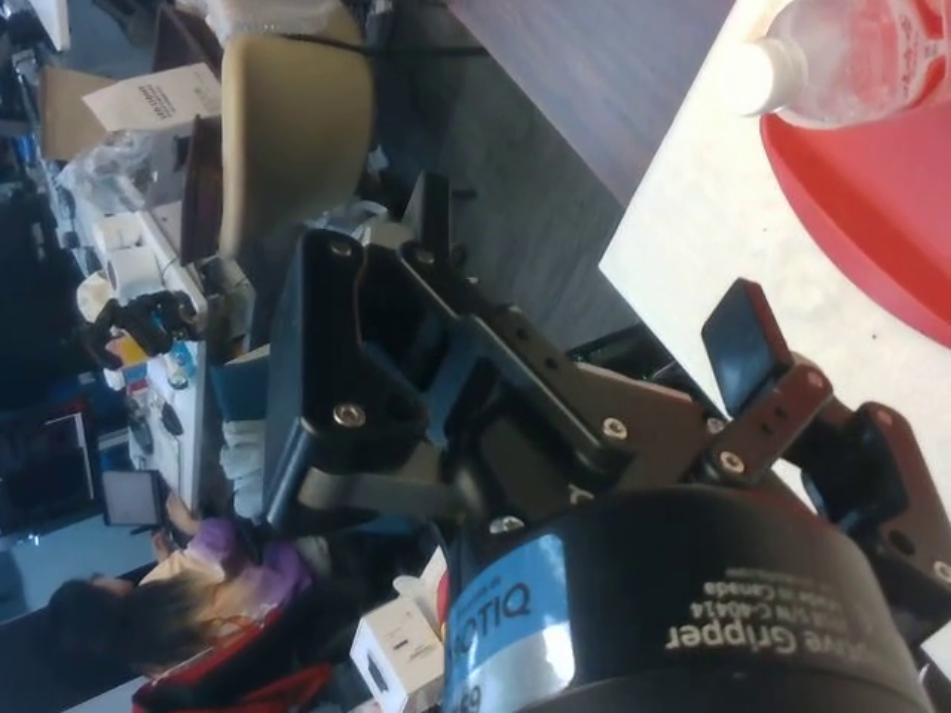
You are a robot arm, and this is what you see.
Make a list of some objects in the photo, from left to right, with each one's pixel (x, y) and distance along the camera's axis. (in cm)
1. computer monitor: [49, 465]; 298.4 cm
2. white tape roll: [94, 293]; 256.9 cm
3. clear plastic bag: [116, 176]; 197.2 cm
4. computer monitor: [130, 498]; 317.0 cm
5. white tape roll: [132, 272]; 233.1 cm
6. white box: [170, 98]; 189.6 cm
7. beige chair: [297, 116]; 185.4 cm
8. white box: [394, 649]; 146.5 cm
9. clear plastic bottle: [829, 64]; 40.7 cm
10. red plate: [875, 198]; 61.7 cm

